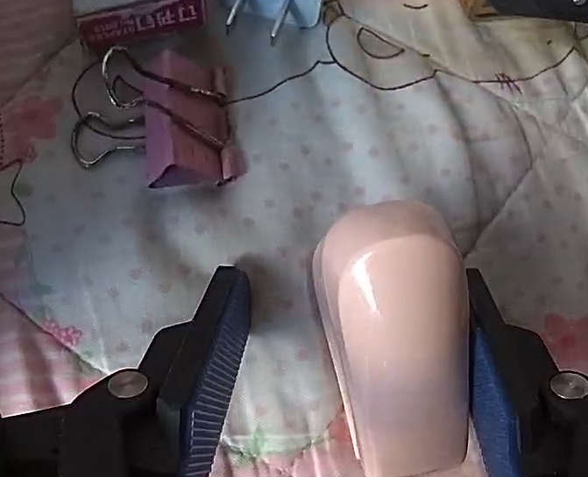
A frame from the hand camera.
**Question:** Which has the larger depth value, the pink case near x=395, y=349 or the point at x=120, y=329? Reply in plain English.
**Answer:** Of the two, the pink case near x=395, y=349 and the point at x=120, y=329, the farther is the point at x=120, y=329.

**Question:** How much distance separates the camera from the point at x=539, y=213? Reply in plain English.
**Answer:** The point at x=539, y=213 has a depth from the camera of 15.0 centimetres.

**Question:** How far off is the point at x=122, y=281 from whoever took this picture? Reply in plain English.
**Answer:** The camera sees the point at x=122, y=281 at a depth of 13.5 centimetres.

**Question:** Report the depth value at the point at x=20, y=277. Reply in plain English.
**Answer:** The distance from the camera to the point at x=20, y=277 is 13.2 centimetres.

